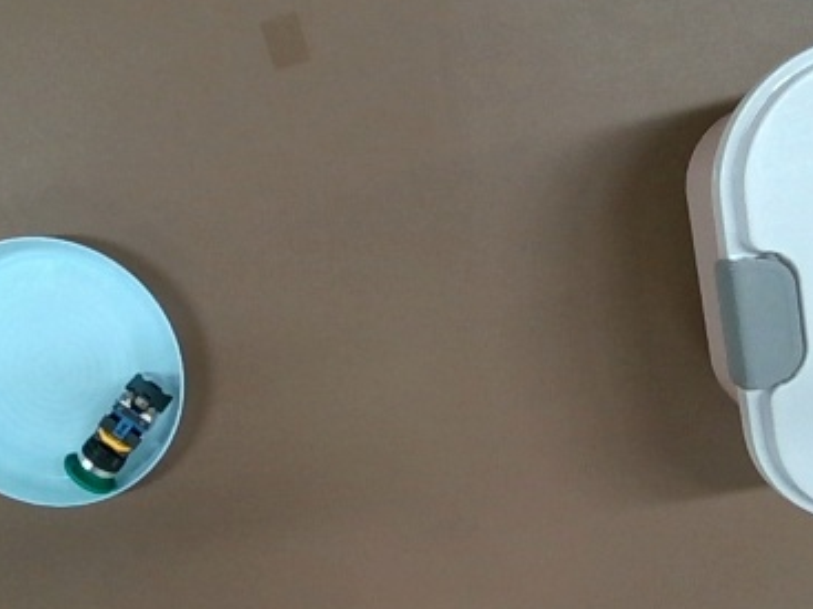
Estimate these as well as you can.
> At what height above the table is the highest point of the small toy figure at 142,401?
3.9 centimetres
